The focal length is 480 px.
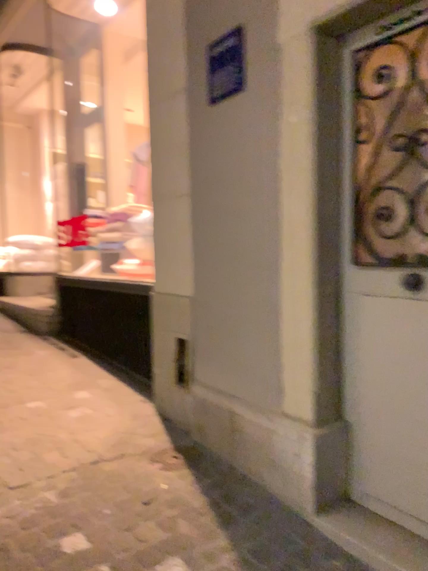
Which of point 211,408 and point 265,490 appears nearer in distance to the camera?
point 265,490

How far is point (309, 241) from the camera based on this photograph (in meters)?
1.88

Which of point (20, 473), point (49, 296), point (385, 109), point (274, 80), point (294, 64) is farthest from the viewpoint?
point (49, 296)

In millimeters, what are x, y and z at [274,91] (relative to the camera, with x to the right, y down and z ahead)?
(252, -772, 1966)

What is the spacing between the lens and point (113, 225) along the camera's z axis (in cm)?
367

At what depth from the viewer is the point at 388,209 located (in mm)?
1673

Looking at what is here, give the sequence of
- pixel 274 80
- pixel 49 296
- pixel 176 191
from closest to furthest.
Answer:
pixel 274 80 < pixel 176 191 < pixel 49 296

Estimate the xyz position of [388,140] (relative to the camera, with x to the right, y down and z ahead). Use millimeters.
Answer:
(599, -475, 1637)

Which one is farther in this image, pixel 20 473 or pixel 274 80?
pixel 20 473

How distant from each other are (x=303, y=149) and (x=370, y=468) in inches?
48.4

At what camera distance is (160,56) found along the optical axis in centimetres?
246

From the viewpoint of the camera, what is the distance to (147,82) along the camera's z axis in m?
2.57

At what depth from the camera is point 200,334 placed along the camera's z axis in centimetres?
246

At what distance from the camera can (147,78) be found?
2568 millimetres

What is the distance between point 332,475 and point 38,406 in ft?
5.64

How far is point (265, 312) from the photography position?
6.72 ft

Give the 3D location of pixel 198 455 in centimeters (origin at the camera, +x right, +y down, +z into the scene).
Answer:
(-7, 85, 232)

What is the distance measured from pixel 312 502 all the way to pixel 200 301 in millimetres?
1047

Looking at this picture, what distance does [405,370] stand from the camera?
5.52 feet

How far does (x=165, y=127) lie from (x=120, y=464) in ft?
5.53

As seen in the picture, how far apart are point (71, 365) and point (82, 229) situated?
1255mm

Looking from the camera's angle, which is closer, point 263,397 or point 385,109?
point 385,109

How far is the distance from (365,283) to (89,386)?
203cm
